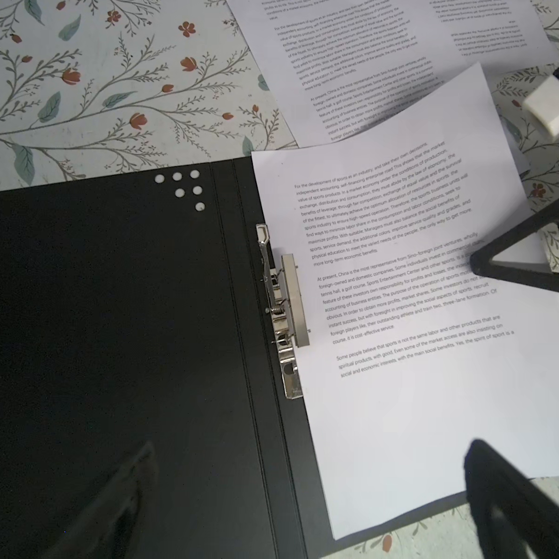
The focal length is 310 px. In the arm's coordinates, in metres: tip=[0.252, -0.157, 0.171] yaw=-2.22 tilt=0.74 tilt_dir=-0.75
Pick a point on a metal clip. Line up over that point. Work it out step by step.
Metal clip: pixel (279, 278)
Going straight down, the gripper lands at: (286, 406)
Error right in the image ≈ -0.008 m
Error up in the image ≈ 0.095 m
Image right, in the arm's axes = (cos(yaw), sin(yaw)) = (cos(-2.22), sin(-2.22)) = (-0.605, -0.797)
Image up, in the arm's axes = (-sin(yaw), cos(yaw)) = (0.797, -0.605)
Move = error right × image right + error up × image up = -0.008 × (-0.605, -0.797) + 0.095 × (0.797, -0.605) = (0.081, -0.051) m
Target = tip + move = (0.252, -0.157) + (0.081, -0.051) = (0.333, -0.208) m
Distance to move = √(0.081² + (-0.051)²) = 0.096 m
Already lined up (within 0.02 m)? 0.096 ≥ 0.02, so no
